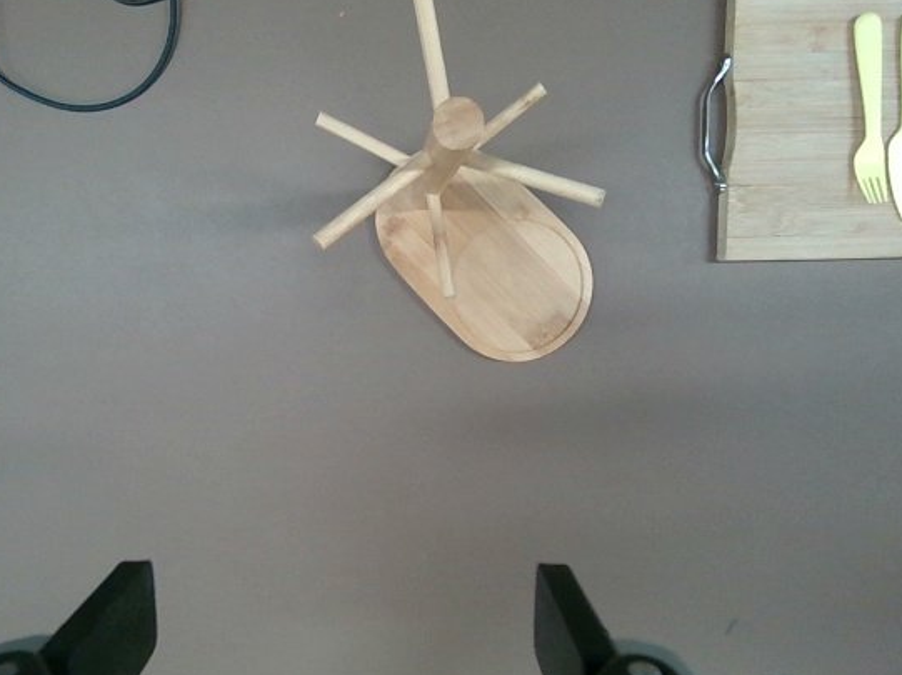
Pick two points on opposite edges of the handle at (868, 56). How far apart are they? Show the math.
True size ≈ 10.1 cm
Edge pixels: (866, 14), (873, 135)
Size in pixels = √((873 - 866)² + (135 - 14)²) = 121 px
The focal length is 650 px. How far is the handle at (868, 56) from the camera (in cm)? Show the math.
Distance = focal length · true size / size in pixels = 650 · 10.1 / 121 = 54.3 cm
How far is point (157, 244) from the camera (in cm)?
59.1
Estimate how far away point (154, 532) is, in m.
0.622
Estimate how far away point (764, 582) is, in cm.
62.9
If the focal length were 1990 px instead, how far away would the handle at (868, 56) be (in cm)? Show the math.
Distance = focal length · true size / size in pixels = 1990 · 10.1 / 121 = 166.1 cm
